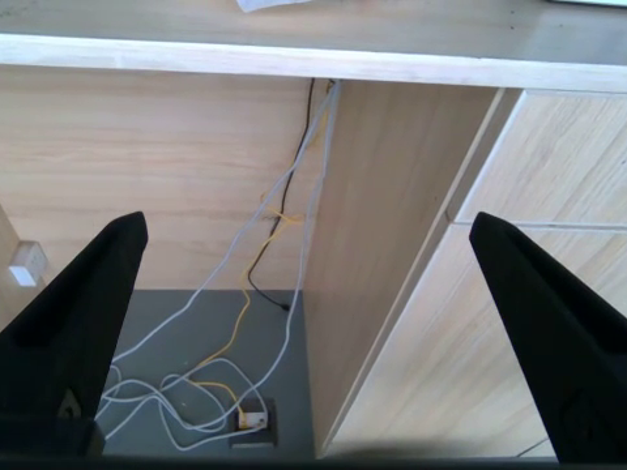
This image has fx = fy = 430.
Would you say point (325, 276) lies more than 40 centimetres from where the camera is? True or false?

True.

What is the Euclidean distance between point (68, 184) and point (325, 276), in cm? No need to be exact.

Best guess: 64 centimetres.

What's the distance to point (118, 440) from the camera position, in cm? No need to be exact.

Roughly 102 centimetres.

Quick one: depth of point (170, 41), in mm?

I'd estimate 247 millimetres.

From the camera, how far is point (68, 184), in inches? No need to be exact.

The depth is 38 inches.

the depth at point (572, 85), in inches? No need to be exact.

It's about 12 inches away.

